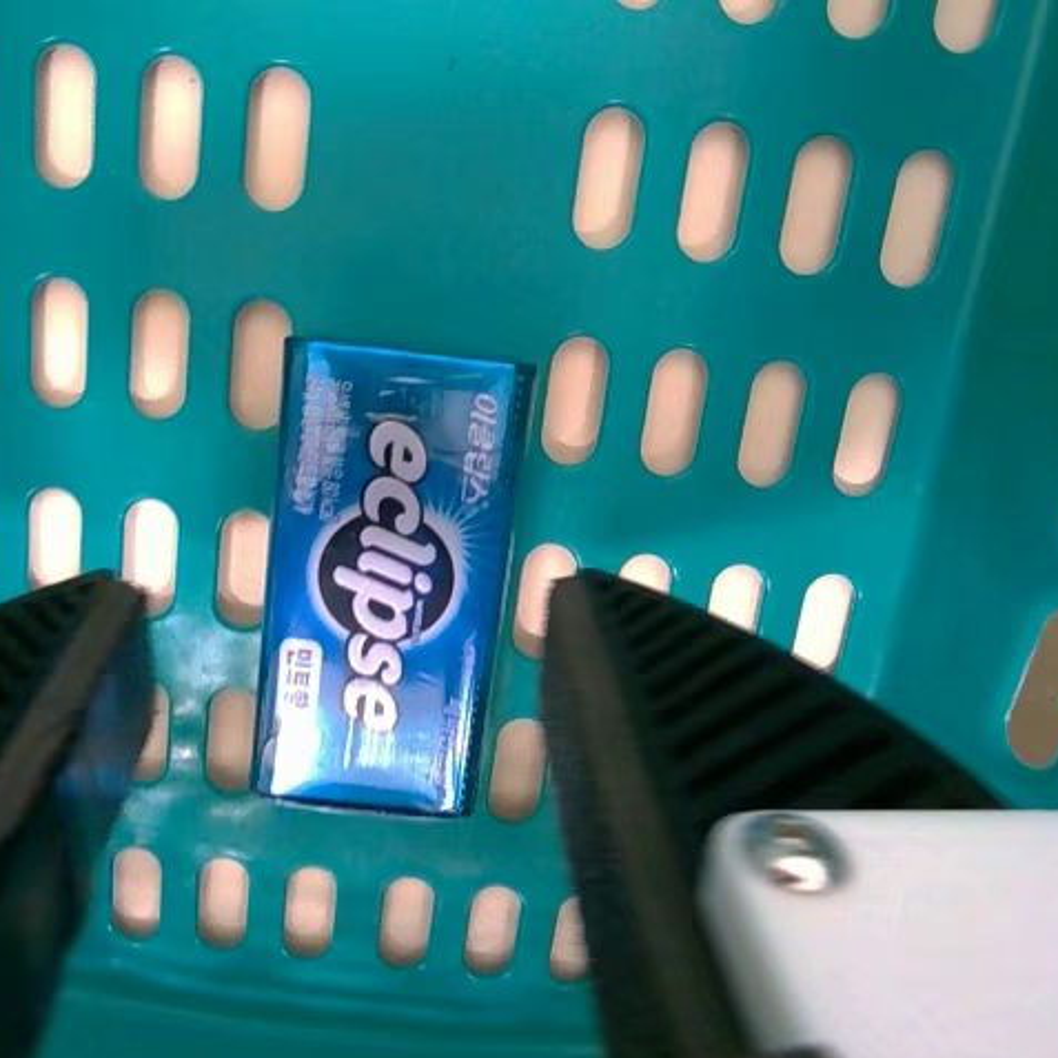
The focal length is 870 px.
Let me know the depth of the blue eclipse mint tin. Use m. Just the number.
0.140
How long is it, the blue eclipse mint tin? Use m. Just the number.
0.077
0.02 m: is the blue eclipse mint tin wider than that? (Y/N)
Y.
